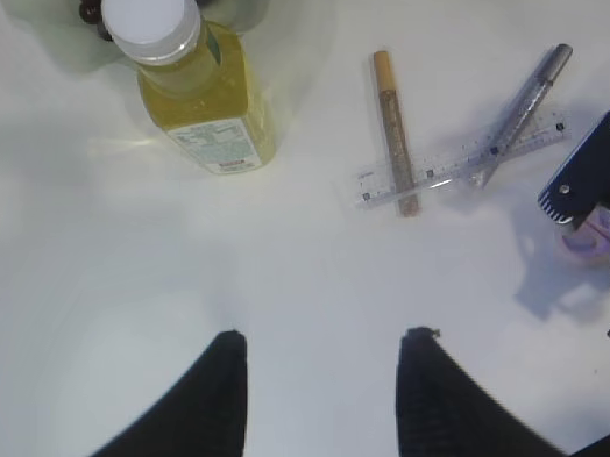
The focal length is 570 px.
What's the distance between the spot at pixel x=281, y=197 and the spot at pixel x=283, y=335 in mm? 104mm
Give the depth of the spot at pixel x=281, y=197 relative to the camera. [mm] 438mm
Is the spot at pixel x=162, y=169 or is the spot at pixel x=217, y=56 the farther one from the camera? The spot at pixel x=162, y=169
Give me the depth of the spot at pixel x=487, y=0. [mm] 444mm
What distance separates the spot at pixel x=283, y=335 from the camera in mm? 425mm
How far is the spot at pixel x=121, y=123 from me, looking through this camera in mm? 456mm
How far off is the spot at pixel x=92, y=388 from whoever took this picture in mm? 431mm
